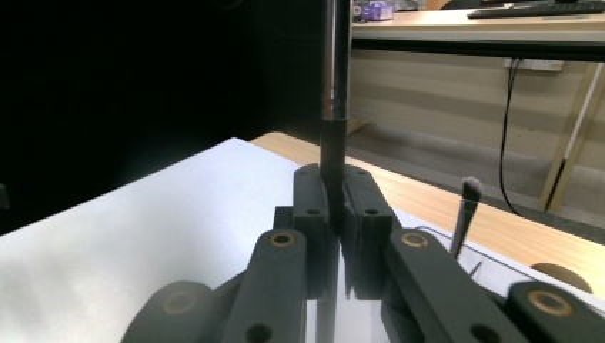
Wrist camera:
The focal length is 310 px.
- Does the point at (430, 225) lie farther from the camera than the point at (478, 89)?
(A) No (B) Yes
- A
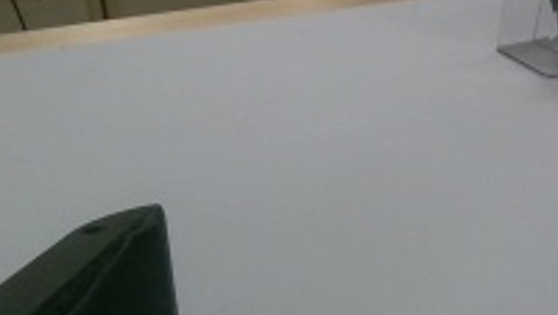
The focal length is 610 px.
- Does the point at (322, 45) lie farther from the camera than the point at (20, 232)?
(A) Yes (B) No
- A
